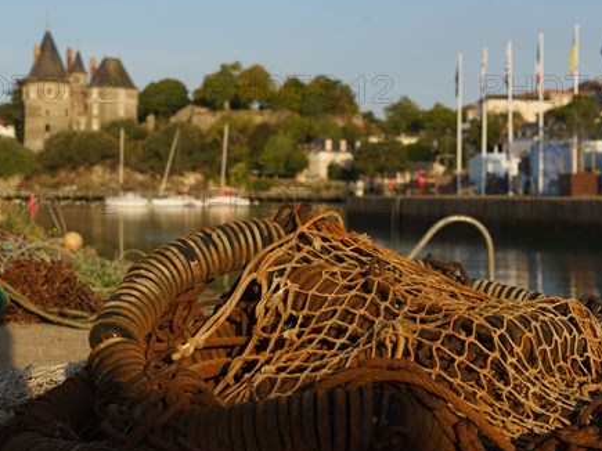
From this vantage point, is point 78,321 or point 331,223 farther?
point 78,321

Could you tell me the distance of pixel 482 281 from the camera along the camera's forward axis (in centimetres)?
548

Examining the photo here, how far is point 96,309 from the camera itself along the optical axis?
40.0 feet

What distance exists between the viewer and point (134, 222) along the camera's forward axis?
70648 millimetres

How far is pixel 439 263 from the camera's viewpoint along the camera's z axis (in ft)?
16.7

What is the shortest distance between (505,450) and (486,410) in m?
0.24

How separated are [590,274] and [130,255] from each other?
45.8 ft

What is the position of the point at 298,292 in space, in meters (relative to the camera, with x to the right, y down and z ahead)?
(-0.01, 0.28, 4.34)

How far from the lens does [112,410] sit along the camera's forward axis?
3.70 m

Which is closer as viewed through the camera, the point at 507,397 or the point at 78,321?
the point at 507,397

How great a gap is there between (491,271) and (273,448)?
712 cm

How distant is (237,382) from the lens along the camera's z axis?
4208mm

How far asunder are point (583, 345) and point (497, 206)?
48948mm

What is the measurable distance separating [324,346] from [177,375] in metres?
0.61

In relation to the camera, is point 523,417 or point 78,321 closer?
point 523,417

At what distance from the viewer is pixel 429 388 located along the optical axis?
354 cm

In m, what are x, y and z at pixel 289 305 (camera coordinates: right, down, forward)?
(-0.04, 0.32, 4.26)

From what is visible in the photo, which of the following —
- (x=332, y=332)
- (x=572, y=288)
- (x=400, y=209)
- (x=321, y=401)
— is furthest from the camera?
(x=400, y=209)

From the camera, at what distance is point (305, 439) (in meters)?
3.43

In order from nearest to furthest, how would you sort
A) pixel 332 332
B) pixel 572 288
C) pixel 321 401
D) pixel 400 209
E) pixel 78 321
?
pixel 321 401 → pixel 332 332 → pixel 78 321 → pixel 572 288 → pixel 400 209

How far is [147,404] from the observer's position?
3.59m

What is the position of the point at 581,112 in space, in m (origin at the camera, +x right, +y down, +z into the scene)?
(21.06, -8.46, 77.77)

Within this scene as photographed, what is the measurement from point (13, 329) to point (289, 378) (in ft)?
25.5
